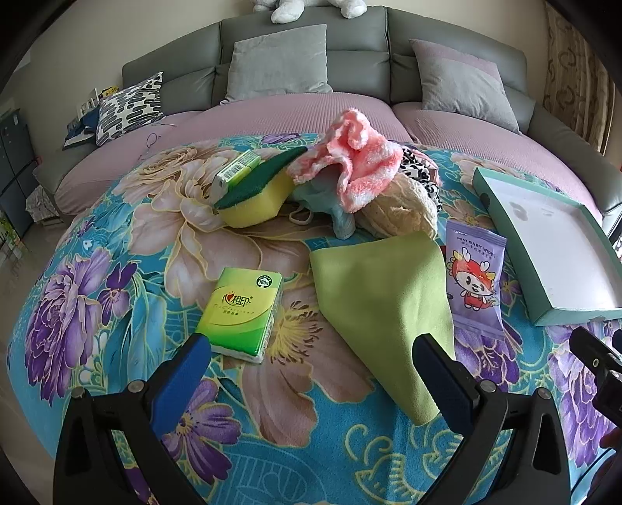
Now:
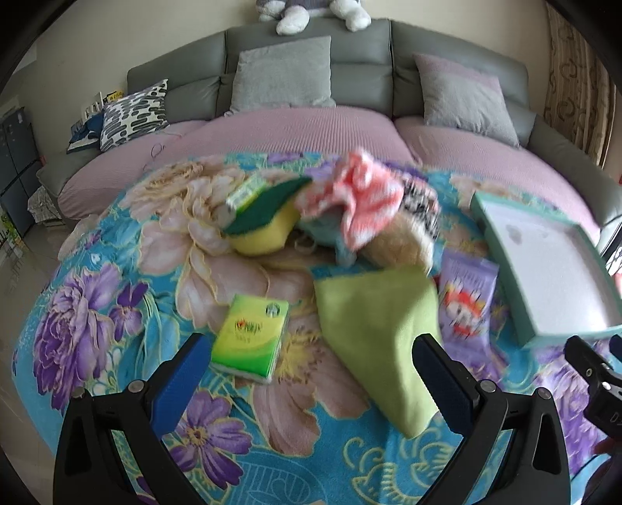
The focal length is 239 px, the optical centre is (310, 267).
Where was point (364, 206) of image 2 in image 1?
[361, 167]
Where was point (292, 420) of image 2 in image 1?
[286, 405]
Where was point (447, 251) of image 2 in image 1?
[451, 224]
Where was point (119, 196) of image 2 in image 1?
[113, 185]
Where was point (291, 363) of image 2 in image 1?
[285, 340]
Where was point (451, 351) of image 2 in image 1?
[462, 327]
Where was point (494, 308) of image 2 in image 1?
[503, 283]
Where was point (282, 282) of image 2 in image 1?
[276, 255]
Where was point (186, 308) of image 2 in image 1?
[174, 286]
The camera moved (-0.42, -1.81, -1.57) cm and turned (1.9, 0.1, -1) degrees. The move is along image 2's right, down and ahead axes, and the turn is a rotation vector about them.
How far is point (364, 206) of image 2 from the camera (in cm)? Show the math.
Same point in image 1: (361, 167)
Lens distortion: too large to triangulate
Depth by eye ≈ 17.5 cm
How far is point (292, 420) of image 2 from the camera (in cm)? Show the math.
Same point in image 1: (286, 405)
Lens distortion: too large to triangulate
Depth by eye ≈ 14.1 cm
